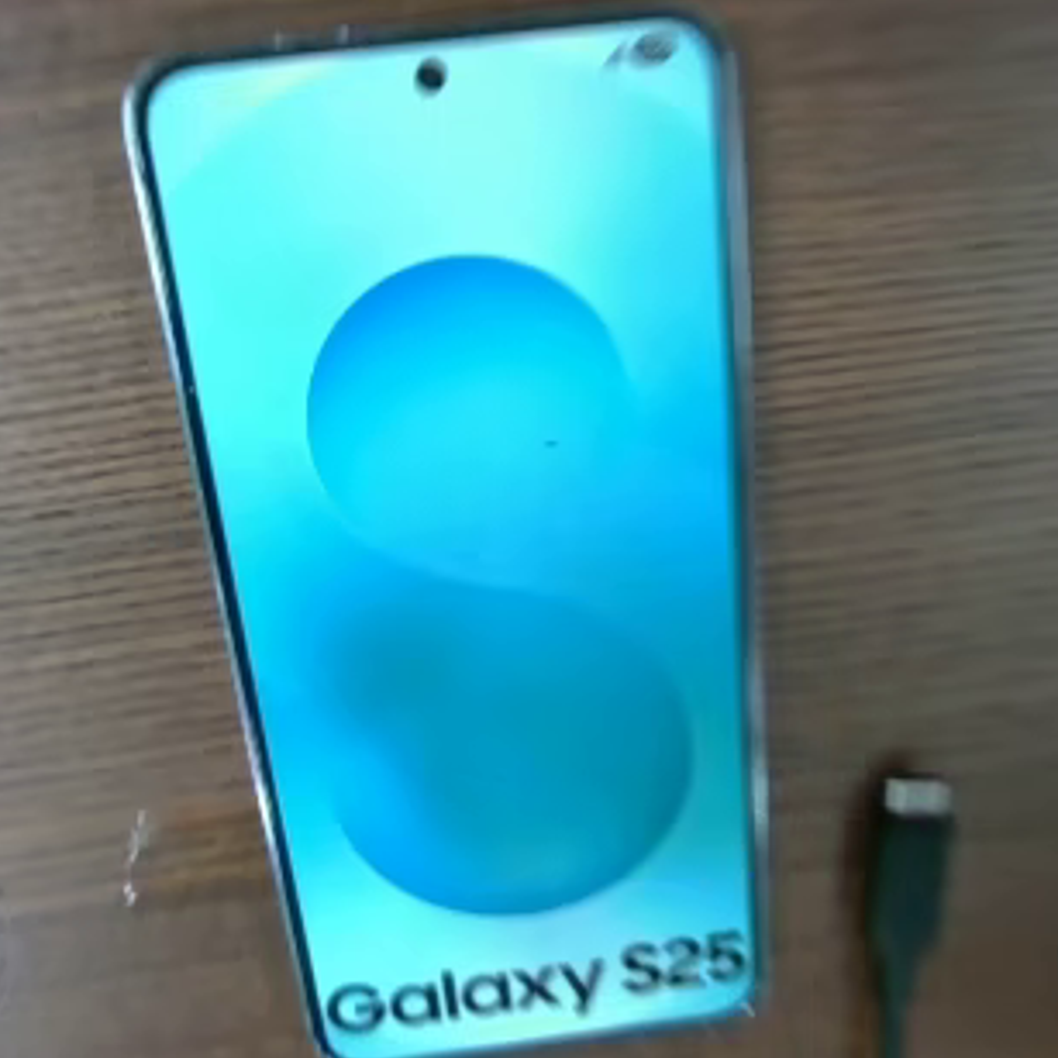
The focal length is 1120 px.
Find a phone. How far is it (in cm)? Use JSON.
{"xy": [439, 201], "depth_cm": 13.3}
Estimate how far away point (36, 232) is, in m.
0.138
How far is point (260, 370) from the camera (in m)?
0.136
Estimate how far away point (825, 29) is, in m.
0.141
